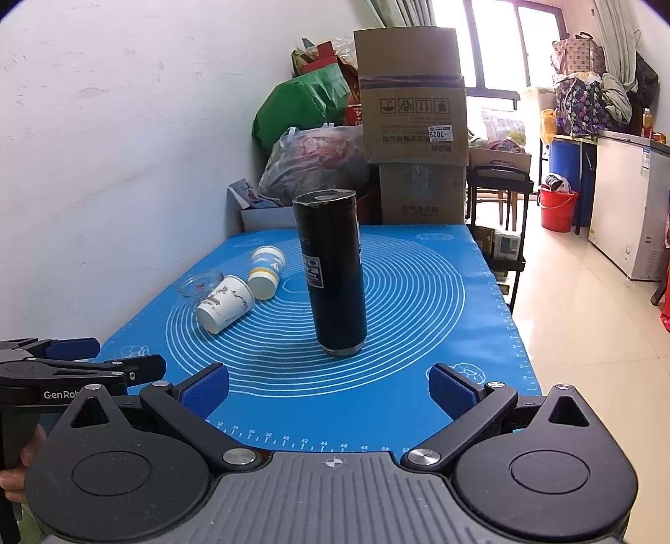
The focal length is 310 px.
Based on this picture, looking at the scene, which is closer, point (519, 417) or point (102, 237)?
point (519, 417)

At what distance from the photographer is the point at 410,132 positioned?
680mm

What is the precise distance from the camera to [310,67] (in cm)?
120.0

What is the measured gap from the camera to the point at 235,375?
381mm

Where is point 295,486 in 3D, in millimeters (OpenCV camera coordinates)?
(-7, 35, 49)

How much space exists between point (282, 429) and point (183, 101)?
2.696 ft

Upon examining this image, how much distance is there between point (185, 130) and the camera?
2.238 ft

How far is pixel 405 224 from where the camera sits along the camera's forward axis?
83.6cm

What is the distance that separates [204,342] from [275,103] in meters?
0.858

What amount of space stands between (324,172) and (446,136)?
378mm

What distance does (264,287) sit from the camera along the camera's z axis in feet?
1.751

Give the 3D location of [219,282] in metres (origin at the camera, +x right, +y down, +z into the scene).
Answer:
(-0.197, -0.020, 0.509)

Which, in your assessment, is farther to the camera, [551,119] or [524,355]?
[551,119]

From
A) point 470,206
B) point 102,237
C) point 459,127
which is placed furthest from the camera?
point 470,206

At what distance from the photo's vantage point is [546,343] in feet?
3.268

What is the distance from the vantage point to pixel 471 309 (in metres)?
0.449

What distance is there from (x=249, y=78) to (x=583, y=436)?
128.3 centimetres

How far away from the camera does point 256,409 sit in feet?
1.076

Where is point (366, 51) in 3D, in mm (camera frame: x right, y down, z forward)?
(77, -598, 599)

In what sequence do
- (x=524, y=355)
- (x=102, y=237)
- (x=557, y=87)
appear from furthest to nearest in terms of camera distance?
(x=557, y=87)
(x=102, y=237)
(x=524, y=355)

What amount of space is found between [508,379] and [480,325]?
4.39 inches

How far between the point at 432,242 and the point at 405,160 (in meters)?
0.224
